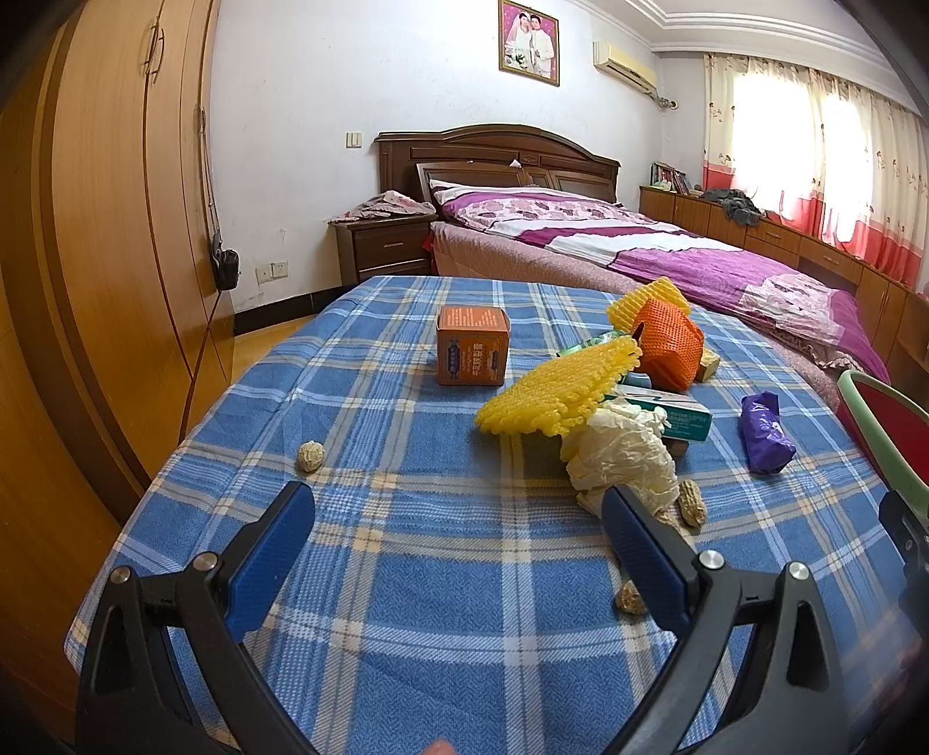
**Is the orange box at 472,337 more than 1.3 in wide, edge to edge? Reply YES or NO.**
YES

**Which object, the nightstand at 388,245 or the wooden wardrobe at 159,337, has more distance to the camera?**
the nightstand

**Please determine how far apart the purple wrapper at 762,460 and the orange box at 472,337 are. [inches]**
8.5 in

